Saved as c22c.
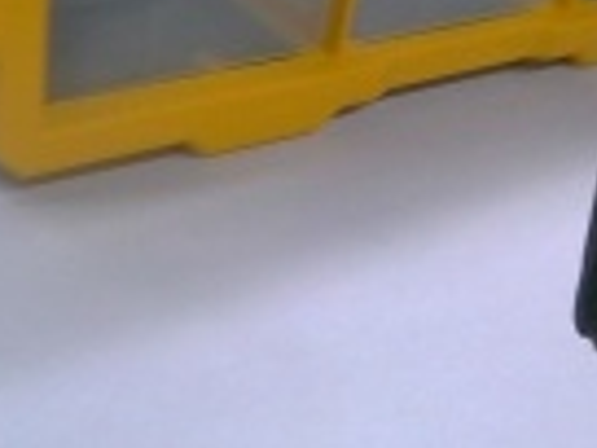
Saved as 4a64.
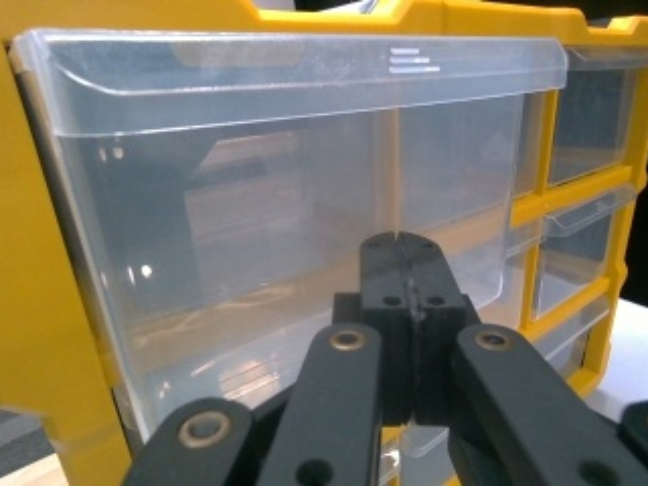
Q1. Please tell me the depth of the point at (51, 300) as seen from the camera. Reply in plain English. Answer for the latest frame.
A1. It's 4.5 inches away.

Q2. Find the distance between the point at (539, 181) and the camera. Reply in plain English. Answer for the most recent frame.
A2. Somewhere near 9.8 inches.

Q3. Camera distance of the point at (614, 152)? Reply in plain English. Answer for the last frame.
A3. Approximately 11.8 inches.

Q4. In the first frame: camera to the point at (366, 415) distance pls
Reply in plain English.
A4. Looks like 9.8 inches.

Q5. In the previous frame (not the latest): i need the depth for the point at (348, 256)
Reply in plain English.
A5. The camera is 11.8 inches from the point at (348, 256).

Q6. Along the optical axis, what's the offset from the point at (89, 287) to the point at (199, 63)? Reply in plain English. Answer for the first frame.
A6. It's 2.4 inches deeper.

